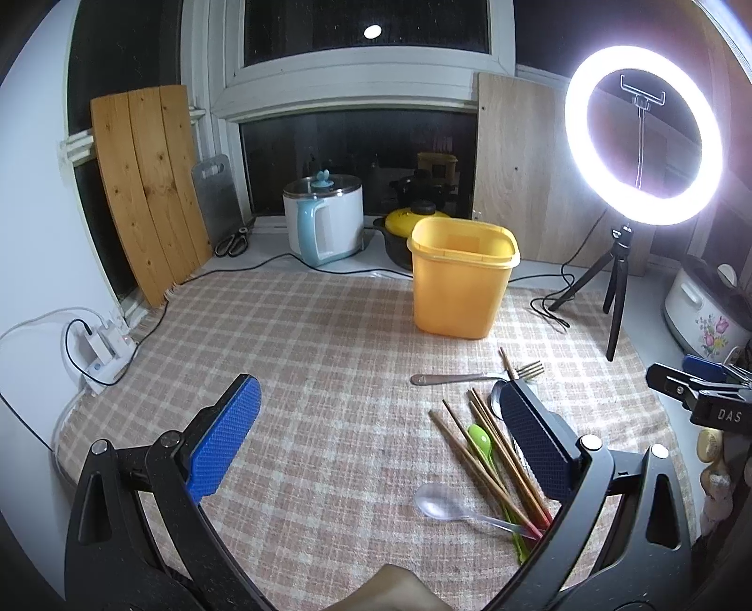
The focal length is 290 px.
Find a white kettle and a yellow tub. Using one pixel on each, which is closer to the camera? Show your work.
White kettle: pixel (324, 221), depth ≈ 53.0 cm
Yellow tub: pixel (460, 278), depth ≈ 34.1 cm
Comparison: 34.1 < 53.0
Closer: yellow tub
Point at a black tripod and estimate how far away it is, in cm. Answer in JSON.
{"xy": [620, 292], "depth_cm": 32.7}
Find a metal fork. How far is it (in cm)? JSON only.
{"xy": [470, 376], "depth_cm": 34.6}
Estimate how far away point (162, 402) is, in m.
0.30
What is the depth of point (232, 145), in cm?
62.6
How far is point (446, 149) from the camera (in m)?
0.61
